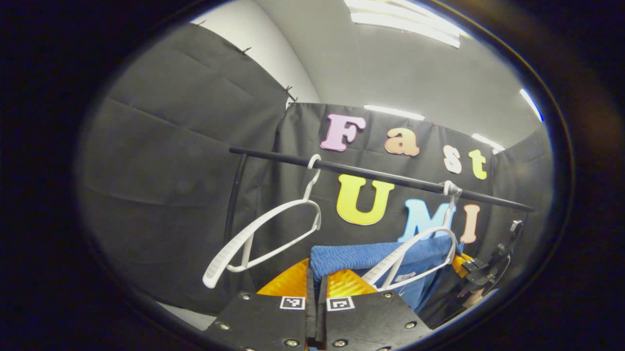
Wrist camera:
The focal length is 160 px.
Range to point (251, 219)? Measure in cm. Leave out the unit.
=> 87.1
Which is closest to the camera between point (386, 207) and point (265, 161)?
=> point (386, 207)
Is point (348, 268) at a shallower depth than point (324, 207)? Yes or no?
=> Yes
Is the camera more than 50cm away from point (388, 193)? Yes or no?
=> Yes
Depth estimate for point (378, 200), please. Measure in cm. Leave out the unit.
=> 82.2
